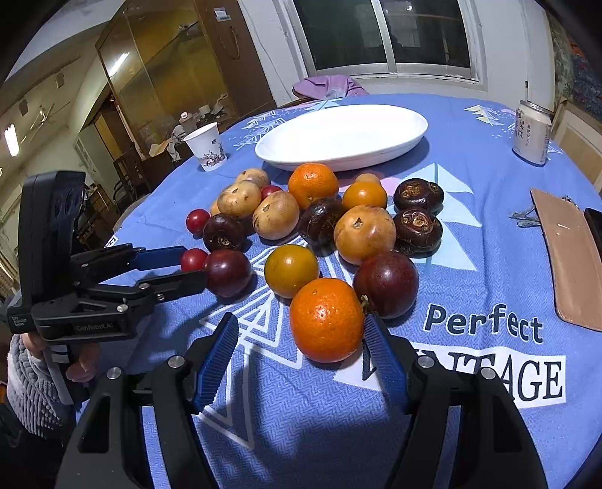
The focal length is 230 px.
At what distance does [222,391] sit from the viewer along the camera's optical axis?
12.1 cm

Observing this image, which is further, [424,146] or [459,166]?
[424,146]

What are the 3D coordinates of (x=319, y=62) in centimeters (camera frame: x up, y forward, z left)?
(130.2, 114.4, -11.3)

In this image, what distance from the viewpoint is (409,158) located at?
0.836ft

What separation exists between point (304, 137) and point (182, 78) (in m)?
1.37

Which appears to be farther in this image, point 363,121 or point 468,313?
point 363,121

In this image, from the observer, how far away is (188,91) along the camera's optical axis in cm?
109.4

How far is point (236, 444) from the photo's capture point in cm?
9.8

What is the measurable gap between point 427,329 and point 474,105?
1.946ft

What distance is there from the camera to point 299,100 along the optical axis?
41.66 inches

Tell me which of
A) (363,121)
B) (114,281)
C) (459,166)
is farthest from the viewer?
(363,121)

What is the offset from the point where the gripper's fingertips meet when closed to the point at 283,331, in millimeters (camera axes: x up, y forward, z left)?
(-14, 20, 14)

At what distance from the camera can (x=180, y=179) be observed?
425mm

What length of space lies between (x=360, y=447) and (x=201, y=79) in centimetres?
160.0

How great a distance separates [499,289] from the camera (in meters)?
0.11

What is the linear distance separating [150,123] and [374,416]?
6.923 feet

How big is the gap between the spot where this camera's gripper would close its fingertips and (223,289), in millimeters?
71

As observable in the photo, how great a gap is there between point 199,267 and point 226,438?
0.14 metres

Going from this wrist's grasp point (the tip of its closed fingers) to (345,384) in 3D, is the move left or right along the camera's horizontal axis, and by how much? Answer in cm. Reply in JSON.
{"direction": "right", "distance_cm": 2.3}

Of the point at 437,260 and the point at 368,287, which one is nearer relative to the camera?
the point at 368,287

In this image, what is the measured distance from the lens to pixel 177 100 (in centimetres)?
117.1

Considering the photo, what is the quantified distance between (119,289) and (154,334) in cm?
8.3

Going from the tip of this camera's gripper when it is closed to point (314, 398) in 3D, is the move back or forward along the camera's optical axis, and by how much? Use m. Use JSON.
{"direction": "back", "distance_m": 0.018}

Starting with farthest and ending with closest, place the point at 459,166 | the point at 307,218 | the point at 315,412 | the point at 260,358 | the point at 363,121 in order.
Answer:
the point at 363,121 → the point at 459,166 → the point at 307,218 → the point at 260,358 → the point at 315,412

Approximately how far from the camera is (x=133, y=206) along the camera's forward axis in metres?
1.54

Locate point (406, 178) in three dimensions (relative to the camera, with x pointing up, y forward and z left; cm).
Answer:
(8.6, 22.7, -11.4)

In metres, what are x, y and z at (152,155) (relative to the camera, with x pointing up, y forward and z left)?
(0.761, 1.349, 1.123)
